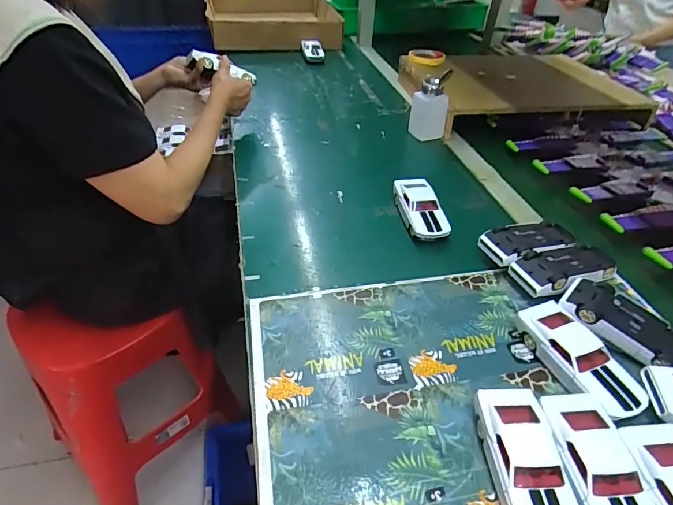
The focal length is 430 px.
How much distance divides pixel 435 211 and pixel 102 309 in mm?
602

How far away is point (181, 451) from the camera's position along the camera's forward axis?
1.106 m

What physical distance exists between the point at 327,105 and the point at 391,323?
0.680 metres

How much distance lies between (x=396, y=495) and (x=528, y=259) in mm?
306

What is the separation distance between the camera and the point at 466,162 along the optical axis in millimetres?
774

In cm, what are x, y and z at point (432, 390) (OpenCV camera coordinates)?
(9.2, 13.3, 41.8)

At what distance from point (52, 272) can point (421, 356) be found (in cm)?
63.4

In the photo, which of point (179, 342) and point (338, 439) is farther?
point (179, 342)

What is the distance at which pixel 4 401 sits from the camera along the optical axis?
45.99 inches

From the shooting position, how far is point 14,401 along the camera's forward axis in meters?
1.168

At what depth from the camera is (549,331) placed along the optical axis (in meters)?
0.433

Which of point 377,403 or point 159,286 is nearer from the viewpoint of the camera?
point 377,403

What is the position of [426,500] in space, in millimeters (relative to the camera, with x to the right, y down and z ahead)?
(71, 195, 342)

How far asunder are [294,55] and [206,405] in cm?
97.8

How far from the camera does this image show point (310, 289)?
519 millimetres

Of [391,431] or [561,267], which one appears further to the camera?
[561,267]

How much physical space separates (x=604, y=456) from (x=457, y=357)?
0.484 feet

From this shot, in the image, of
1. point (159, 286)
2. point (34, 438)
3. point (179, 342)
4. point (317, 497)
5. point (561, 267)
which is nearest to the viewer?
point (317, 497)

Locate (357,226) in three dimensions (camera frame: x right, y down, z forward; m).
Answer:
(0.030, -0.037, 0.619)

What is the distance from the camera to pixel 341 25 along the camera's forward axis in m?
1.242

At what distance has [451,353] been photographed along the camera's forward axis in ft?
1.479

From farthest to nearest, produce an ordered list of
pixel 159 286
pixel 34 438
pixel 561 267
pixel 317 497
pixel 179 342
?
1. pixel 34 438
2. pixel 179 342
3. pixel 159 286
4. pixel 561 267
5. pixel 317 497

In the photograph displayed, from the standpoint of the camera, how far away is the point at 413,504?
34.0cm
